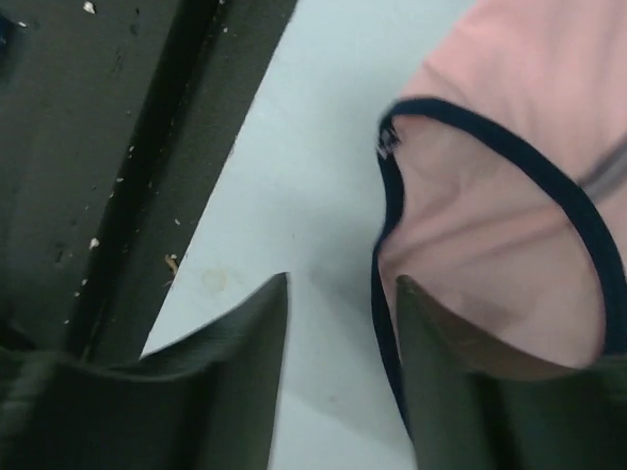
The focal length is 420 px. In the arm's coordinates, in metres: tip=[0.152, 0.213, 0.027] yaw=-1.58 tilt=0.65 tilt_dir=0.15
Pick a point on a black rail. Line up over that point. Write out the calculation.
Black rail: at (95, 138)
Where the gripper would land: (345, 269)
Error right in the picture ≈ -0.098 m
Error up in the picture ≈ 0.051 m
Picture right, in the arm's axes = (cos(yaw), sin(yaw)) = (cos(-1.58), sin(-1.58)) = (-0.009, -1.000)
Picture up, in the arm's axes = (-sin(yaw), cos(yaw)) = (1.000, -0.009)
Move = error right × picture right + error up × picture up = -0.098 × (-0.009, -1.000) + 0.051 × (1.000, -0.009) = (0.052, 0.098) m
Target = tip + move = (0.152, 0.213) + (0.052, 0.098) = (0.204, 0.311) m
Length of the move = √(0.052² + 0.098²) = 0.111 m
Lined up already (within 0.02 m)? 0.111 ≥ 0.02, so no
